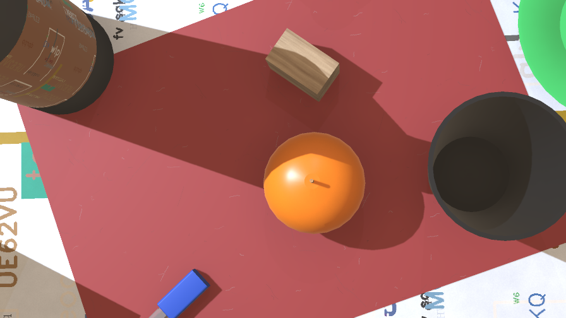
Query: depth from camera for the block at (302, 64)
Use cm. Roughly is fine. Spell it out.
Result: fifty-one centimetres
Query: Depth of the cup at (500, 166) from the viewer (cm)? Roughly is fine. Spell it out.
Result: fifty-three centimetres
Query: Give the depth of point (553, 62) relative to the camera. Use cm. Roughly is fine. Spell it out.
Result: fifty-two centimetres
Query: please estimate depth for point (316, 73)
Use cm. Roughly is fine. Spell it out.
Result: fifty-one centimetres
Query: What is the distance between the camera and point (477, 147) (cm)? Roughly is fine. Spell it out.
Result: fifty-three centimetres
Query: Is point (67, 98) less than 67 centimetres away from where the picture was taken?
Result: yes
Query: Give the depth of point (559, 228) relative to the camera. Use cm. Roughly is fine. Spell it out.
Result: fifty-two centimetres
